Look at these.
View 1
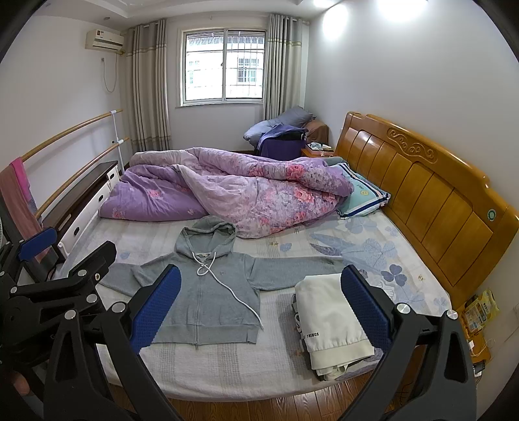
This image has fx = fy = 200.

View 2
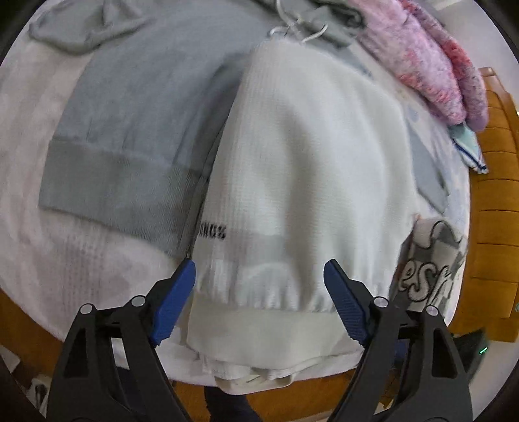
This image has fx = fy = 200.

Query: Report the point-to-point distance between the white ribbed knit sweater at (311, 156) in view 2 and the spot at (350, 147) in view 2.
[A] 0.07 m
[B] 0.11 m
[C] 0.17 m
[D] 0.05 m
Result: [D] 0.05 m
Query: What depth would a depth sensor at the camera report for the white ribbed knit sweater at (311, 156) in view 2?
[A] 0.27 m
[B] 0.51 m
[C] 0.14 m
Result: [C] 0.14 m
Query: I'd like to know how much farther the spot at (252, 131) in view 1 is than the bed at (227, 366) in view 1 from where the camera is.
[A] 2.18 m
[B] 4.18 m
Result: [A] 2.18 m
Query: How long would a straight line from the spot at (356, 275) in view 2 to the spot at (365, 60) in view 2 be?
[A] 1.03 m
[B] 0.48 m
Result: [B] 0.48 m
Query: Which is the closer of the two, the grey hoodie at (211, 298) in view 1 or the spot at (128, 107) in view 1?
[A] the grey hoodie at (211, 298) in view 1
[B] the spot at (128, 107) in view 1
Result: [A] the grey hoodie at (211, 298) in view 1
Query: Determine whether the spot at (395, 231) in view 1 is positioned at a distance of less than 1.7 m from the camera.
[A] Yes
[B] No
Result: [A] Yes
